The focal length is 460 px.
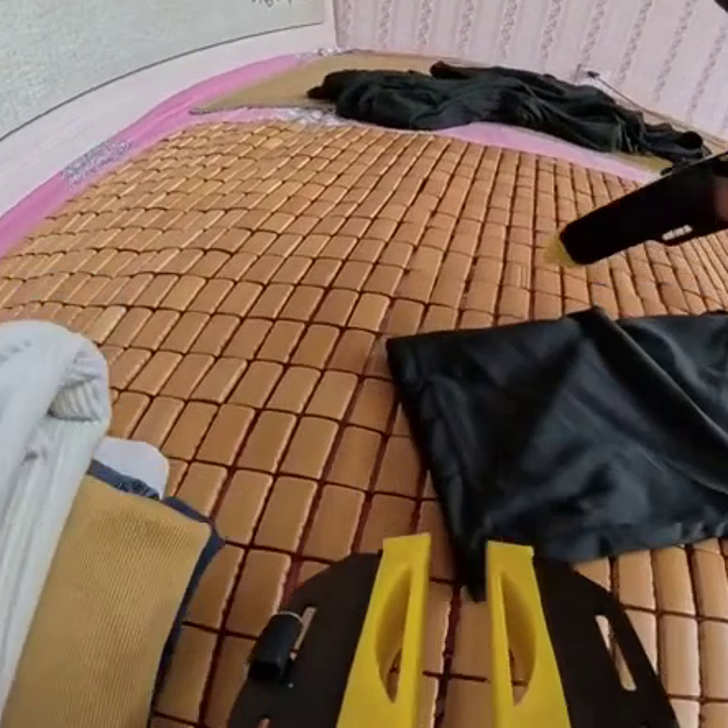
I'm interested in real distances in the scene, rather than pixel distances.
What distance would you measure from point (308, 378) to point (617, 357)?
21.3cm

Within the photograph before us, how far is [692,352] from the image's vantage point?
0.32 metres

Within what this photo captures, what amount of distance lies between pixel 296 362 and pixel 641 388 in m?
0.24

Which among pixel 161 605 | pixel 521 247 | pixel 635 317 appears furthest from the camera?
pixel 521 247

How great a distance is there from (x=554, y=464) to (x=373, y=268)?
0.820 feet

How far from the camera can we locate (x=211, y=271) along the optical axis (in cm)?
42.8

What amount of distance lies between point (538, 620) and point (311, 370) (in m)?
0.26

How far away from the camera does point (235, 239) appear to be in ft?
1.55

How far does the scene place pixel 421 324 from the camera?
361 millimetres

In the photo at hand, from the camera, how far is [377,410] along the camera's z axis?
0.29m

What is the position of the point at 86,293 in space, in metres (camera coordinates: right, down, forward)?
(-0.265, -0.086, 0.425)

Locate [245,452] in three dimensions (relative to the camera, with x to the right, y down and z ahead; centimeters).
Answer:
(-7.1, 4.9, 27.1)

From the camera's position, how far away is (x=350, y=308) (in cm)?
37.6

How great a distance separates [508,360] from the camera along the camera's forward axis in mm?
307

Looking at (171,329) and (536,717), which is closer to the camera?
(536,717)

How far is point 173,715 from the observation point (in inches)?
6.50

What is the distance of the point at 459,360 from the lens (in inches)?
12.19

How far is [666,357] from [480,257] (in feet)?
0.66

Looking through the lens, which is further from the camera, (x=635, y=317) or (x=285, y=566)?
(x=635, y=317)

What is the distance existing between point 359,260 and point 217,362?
163 millimetres

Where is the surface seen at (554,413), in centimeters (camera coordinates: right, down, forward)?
(11.4, 2.5, 26.4)

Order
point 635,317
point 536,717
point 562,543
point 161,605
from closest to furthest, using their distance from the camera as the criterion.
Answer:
point 536,717, point 161,605, point 562,543, point 635,317

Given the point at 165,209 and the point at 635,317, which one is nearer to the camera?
the point at 635,317
